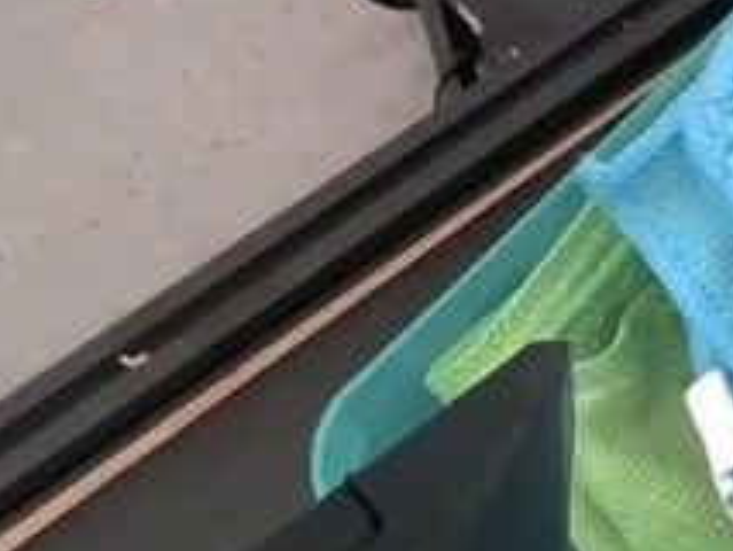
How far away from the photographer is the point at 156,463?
295mm

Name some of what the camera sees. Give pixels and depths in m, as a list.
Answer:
- lime green towel (652, 483): 0.226 m

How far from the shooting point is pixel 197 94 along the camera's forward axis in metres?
1.346

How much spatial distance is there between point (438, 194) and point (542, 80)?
43 mm

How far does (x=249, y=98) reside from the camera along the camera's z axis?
1.328 metres

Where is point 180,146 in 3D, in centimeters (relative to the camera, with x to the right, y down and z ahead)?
(-19.5, -14.6, 132.3)

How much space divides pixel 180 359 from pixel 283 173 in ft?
3.293

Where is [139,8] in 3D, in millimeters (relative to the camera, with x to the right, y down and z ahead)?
(-258, -318, 1411)

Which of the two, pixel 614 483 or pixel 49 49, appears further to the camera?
pixel 49 49

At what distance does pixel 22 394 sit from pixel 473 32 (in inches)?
22.90

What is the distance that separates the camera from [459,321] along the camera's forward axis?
0.223 m

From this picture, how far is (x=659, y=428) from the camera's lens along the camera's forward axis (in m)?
0.225

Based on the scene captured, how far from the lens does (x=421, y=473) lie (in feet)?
0.257

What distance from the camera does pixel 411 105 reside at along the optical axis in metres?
1.276

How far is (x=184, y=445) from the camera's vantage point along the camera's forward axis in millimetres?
295

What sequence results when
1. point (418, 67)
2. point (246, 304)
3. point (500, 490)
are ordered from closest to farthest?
point (500, 490) < point (246, 304) < point (418, 67)

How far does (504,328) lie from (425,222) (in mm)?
77

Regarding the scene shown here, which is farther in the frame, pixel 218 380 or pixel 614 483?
pixel 218 380
